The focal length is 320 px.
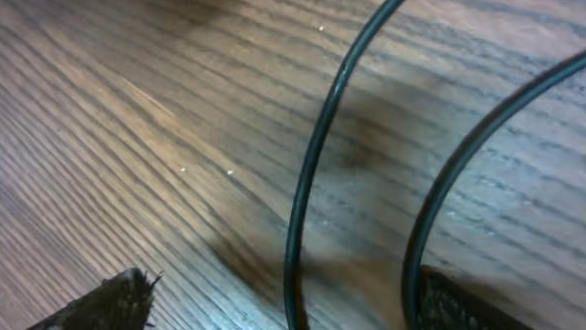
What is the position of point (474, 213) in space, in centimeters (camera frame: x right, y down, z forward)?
(5.4, 1.4, 9.5)

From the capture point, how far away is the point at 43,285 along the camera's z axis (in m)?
0.140

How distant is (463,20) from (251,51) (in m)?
0.069

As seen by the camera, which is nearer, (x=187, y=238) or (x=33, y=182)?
(x=187, y=238)

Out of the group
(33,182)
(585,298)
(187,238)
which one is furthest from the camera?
(33,182)

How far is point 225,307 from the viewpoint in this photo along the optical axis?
0.381 ft

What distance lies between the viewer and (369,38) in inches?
4.11

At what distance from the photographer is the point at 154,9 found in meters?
0.127

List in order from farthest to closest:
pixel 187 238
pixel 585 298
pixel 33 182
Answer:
pixel 33 182
pixel 187 238
pixel 585 298

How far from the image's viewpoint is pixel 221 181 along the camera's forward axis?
0.385 ft

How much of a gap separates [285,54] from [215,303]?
9.3 cm

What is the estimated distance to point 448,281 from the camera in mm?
84

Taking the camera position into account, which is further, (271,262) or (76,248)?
(76,248)

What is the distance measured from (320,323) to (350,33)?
96 millimetres

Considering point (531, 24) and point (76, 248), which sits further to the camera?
point (76, 248)

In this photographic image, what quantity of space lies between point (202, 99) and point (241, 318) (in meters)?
0.081

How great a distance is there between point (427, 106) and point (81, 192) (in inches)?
5.47

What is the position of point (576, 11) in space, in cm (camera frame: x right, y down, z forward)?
(7.8, -4.2, 9.0)

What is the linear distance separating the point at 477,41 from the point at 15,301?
212mm

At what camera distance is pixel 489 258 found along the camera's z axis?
9.4 centimetres

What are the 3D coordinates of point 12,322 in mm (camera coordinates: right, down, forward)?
(-129, 72, 144)

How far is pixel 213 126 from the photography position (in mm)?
119

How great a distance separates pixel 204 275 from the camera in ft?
0.389
